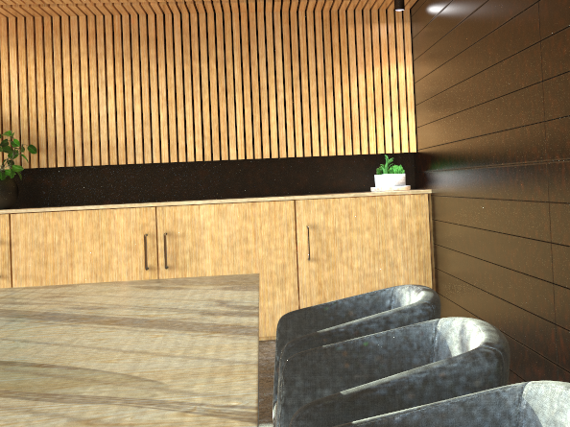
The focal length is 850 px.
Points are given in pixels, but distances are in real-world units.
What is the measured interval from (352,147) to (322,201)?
1023mm

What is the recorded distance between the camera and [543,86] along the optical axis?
14.7 feet

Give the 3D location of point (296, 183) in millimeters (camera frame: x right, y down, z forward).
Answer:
(121, -297, 8478)

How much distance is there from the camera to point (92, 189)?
27.6 ft

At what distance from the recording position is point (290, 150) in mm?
8266

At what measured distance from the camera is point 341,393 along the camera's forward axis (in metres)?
2.18

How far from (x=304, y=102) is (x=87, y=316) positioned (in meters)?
5.30

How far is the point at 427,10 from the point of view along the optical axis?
24.4ft

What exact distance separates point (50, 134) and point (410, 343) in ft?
20.1

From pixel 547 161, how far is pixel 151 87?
4.62 meters

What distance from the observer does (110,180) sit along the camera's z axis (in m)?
8.42

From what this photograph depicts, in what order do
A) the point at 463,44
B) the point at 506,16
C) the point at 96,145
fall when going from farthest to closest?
the point at 96,145 > the point at 463,44 > the point at 506,16

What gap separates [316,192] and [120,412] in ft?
22.1

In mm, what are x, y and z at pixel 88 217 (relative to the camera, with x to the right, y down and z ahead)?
(-1700, 25, 7629)

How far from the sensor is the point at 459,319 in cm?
265

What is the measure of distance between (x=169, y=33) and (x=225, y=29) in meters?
0.54

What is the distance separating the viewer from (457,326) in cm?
263

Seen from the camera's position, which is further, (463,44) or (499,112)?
(463,44)

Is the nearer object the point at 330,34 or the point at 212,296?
the point at 212,296

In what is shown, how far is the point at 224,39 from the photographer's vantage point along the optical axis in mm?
8407

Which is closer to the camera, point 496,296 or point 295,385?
point 295,385

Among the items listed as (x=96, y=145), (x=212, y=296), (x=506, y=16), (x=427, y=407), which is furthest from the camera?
(x=96, y=145)

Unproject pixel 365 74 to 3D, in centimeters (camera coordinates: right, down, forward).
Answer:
(80, -140, 846)
